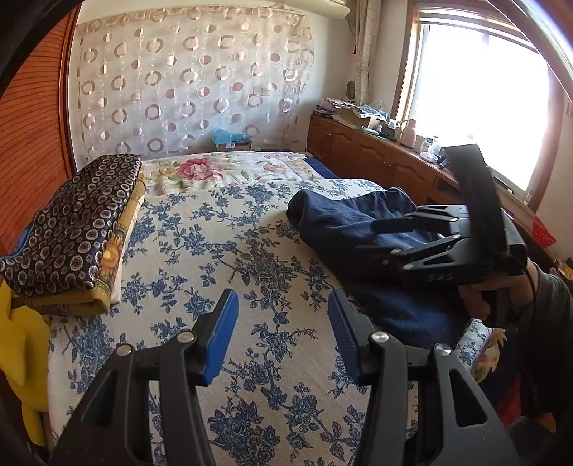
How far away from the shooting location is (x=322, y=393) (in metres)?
0.15

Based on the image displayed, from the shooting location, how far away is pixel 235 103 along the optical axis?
1.71 meters

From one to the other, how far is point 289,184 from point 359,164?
142.9cm

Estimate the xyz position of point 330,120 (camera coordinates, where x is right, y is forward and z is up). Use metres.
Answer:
(0.431, 1.842, 1.111)

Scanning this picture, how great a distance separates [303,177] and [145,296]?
1.10 metres

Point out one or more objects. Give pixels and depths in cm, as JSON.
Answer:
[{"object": "wooden cabinet", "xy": [376, 154], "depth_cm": 147.2}, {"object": "dark navy garment", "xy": [344, 222], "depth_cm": 27.4}, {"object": "pink-flowered quilt", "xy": [215, 169], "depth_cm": 112.0}]

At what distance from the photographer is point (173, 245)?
0.27 m

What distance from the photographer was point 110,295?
0.560 ft

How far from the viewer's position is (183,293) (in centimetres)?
21.8

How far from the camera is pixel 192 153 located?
1.81 meters

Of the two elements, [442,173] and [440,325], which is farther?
[442,173]

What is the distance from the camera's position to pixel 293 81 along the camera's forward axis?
5.685 ft

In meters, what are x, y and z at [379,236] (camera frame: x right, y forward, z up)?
(0.119, 0.260, 0.003)

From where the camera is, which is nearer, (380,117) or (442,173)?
(442,173)

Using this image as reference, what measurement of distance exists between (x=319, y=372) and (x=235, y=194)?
33.0 cm

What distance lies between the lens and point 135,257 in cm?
24.2

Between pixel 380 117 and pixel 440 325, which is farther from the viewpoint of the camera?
pixel 380 117

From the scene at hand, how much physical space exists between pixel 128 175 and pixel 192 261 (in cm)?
18.3
